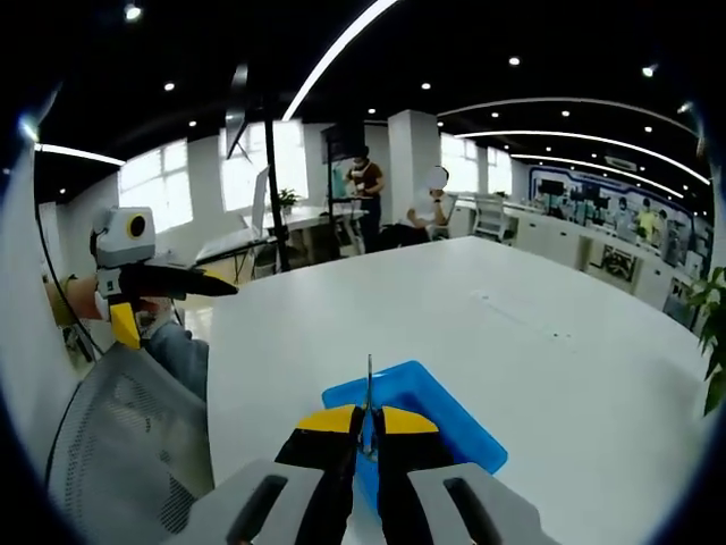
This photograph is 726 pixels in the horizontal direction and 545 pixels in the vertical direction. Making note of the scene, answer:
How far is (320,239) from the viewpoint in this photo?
2.74 metres

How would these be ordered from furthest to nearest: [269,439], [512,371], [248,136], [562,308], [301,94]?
1. [248,136]
2. [301,94]
3. [562,308]
4. [512,371]
5. [269,439]

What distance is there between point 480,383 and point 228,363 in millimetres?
403

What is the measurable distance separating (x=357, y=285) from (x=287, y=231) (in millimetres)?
471

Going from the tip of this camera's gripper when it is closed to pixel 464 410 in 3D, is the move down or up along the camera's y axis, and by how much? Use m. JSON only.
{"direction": "down", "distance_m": 0.056}

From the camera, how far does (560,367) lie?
284 millimetres

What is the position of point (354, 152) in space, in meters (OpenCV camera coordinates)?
(-0.088, -1.070, 1.646)

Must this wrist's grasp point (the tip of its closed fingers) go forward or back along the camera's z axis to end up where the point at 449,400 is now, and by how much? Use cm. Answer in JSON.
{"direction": "forward", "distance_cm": 9.4}

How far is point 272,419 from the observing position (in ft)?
0.84

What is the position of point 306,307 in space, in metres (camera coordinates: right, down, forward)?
(-0.133, 0.038, 0.531)

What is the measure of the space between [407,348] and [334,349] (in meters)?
0.12

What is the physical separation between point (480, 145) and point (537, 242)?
164.05 inches

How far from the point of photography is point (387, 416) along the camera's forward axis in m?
0.09

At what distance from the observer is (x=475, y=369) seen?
1.051 ft

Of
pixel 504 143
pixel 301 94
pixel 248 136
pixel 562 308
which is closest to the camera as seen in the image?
pixel 562 308

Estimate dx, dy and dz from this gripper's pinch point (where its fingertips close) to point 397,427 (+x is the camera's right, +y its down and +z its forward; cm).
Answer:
(0.8, -0.8, -4.3)

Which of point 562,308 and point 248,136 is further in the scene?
point 248,136

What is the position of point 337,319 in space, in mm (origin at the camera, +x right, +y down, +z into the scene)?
(-57, 59, 478)

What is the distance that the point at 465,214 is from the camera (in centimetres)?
276.9

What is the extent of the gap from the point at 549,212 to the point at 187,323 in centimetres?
601.5

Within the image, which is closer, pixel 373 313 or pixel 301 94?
pixel 373 313

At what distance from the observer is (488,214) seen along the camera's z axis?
8.116 ft

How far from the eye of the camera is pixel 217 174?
3.23m

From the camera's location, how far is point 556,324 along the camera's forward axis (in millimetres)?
393

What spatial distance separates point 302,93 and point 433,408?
3.49 metres

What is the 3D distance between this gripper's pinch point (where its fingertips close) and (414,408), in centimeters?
17.2

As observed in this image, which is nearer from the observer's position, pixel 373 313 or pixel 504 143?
pixel 373 313
